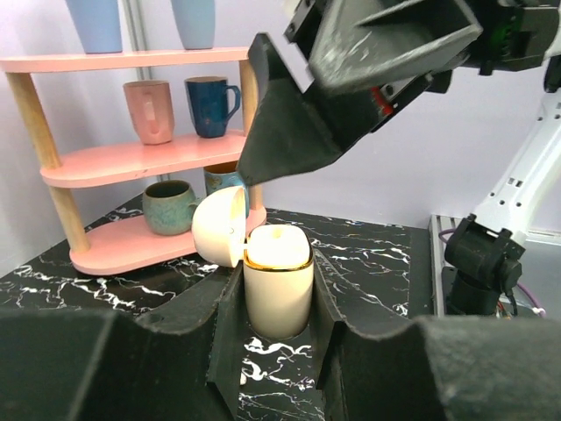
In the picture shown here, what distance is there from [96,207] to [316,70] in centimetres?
82.7

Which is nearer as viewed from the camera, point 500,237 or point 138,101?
point 500,237

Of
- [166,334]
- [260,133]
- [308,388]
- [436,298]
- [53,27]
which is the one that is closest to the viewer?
[166,334]

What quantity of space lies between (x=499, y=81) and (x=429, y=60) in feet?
2.09

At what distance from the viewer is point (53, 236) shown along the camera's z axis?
0.71 metres

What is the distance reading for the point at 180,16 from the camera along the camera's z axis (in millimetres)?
584

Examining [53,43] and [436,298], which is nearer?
[436,298]

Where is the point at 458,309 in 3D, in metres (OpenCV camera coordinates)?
(0.262, 0.142, 0.505)

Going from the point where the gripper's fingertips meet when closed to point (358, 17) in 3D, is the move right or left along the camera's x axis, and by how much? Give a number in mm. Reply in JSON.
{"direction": "right", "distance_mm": 32}

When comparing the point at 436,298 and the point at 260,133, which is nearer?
the point at 260,133

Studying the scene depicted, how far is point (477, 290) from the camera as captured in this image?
0.47m

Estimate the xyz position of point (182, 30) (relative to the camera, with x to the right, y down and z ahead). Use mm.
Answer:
(-175, -324, 598)

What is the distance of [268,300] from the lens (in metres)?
0.10

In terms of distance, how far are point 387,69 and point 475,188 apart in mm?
719

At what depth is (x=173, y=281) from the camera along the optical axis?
60.2 cm

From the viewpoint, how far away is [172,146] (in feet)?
2.14

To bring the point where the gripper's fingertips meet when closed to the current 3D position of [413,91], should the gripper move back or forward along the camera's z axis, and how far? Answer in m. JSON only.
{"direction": "forward", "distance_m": 0.041}

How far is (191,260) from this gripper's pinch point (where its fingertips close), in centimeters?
53.9

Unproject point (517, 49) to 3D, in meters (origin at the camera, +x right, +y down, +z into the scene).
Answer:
(0.173, -0.121, 0.248)

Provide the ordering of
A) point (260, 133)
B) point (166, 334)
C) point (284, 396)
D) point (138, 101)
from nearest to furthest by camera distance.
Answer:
point (166, 334)
point (260, 133)
point (284, 396)
point (138, 101)

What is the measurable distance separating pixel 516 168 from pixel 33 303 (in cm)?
75.0

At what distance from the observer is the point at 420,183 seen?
2.517 feet

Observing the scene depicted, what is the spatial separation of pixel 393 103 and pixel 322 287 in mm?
140

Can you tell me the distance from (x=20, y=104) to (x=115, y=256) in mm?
281

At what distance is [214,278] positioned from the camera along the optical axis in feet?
0.34

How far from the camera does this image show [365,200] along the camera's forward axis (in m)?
0.82

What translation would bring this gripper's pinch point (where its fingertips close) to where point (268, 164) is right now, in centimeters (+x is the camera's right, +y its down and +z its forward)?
(-0.5, -4.6, 3.8)
